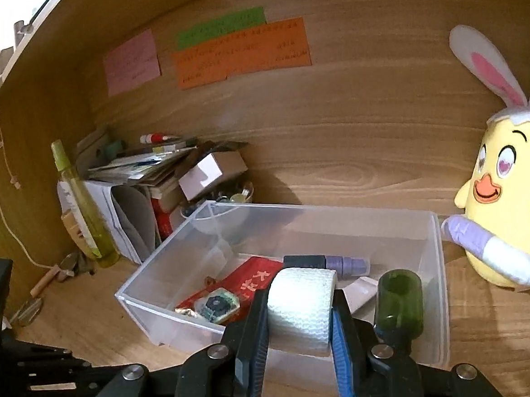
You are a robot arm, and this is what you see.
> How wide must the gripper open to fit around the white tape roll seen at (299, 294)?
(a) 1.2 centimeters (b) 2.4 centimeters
(b) 2.4 centimeters
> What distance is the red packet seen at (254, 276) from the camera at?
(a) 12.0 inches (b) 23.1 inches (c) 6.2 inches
(a) 12.0 inches
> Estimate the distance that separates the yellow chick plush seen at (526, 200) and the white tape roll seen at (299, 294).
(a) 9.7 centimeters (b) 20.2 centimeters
(b) 20.2 centimeters
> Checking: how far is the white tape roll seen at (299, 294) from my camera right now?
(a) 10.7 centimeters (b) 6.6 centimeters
(a) 10.7 centimeters
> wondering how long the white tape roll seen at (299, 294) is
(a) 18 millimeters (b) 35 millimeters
(b) 35 millimeters
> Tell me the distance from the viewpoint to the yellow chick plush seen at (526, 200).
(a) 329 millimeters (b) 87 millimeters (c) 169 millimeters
(c) 169 millimeters
